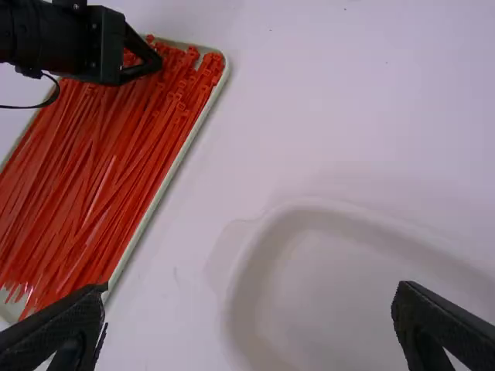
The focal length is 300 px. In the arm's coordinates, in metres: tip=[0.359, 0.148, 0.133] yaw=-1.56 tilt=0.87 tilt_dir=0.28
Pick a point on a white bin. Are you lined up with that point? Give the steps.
White bin: pixel (325, 211)
Spot straight below the gripper: (316, 304)
Gap right in the image ≈ 0.017 m
Gap up in the image ≈ 0.067 m
Image right, in the arm's axes = (cos(yaw), sin(yaw)) = (cos(-1.56), sin(-1.56)) = (0.011, -1.000)
Image up, in the arm's axes = (-sin(yaw), cos(yaw)) = (1.000, 0.011)
Move = gap right × image right + gap up × image up = 0.017 × (0.011, -1.000) + 0.067 × (1.000, 0.011) = (0.067, -0.016) m
Target = tip + move = (0.359, 0.148) + (0.067, -0.016) = (0.426, 0.132) m
Length of the move = √(0.067² + (-0.016)²) = 0.069 m
Lined up (within 0.02 m)? 0.069 ≥ 0.02, so no
